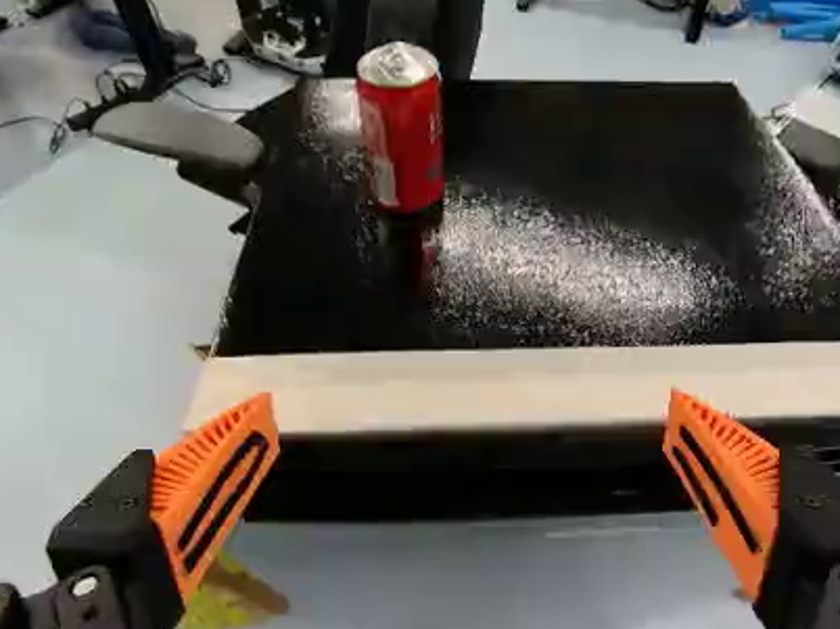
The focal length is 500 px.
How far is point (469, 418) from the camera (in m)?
0.282
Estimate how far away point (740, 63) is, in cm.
239.7
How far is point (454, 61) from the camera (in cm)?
72.3
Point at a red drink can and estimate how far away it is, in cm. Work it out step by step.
Pixel: (402, 130)
Endpoints: (399, 42), (399, 212)
Size in pixels = 212 - 42 = 170 px
Real size ≈ 11.5 cm
Distance = focal length · real size / size in pixels = 500 · 11.5 / 170 = 33.8 cm
